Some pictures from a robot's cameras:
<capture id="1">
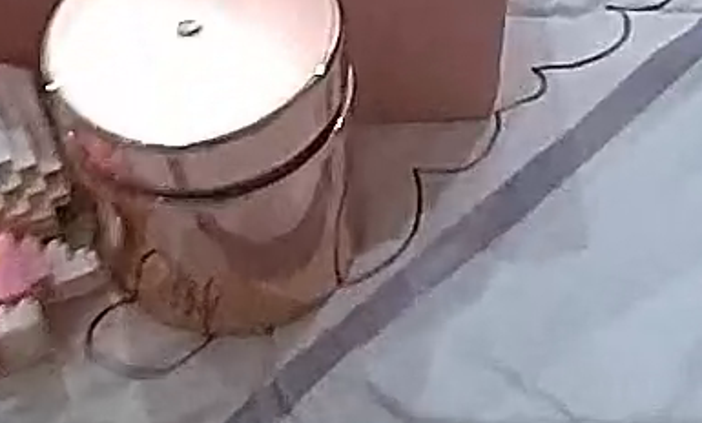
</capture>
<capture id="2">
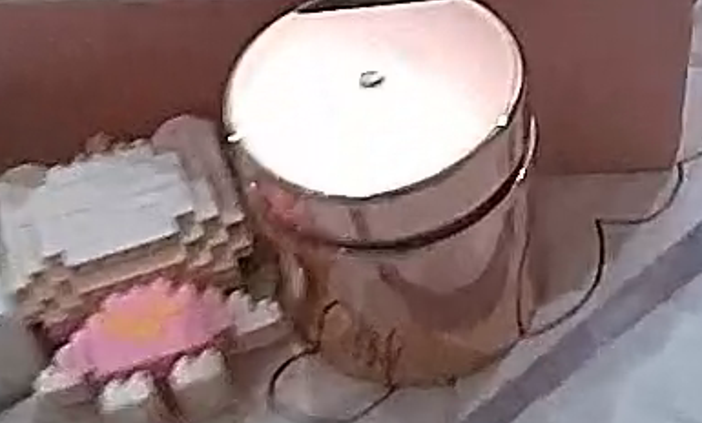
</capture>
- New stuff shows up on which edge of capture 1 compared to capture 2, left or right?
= right
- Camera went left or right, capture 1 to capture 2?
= left
